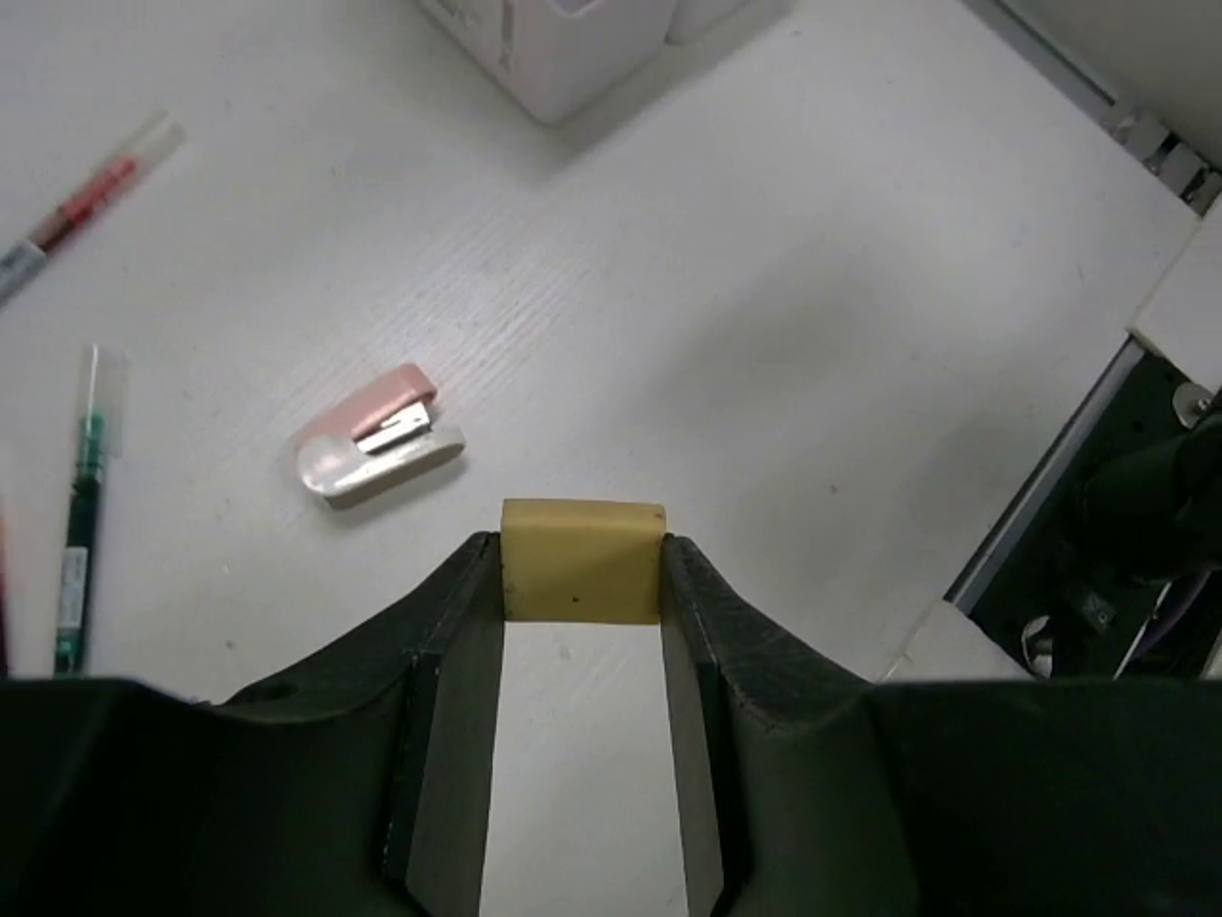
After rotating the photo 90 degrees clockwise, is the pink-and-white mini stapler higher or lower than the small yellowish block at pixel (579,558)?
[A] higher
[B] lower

A

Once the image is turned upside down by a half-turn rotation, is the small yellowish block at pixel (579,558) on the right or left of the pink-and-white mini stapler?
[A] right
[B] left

B

